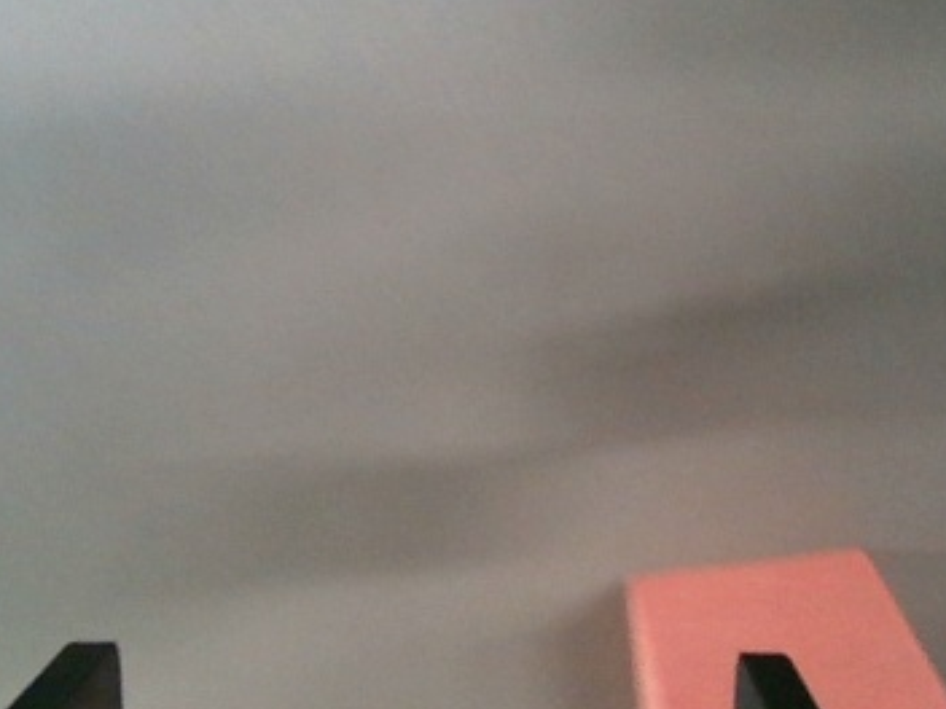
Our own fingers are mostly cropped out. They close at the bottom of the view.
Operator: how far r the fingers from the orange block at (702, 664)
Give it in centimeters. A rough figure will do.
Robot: About 8 centimeters.
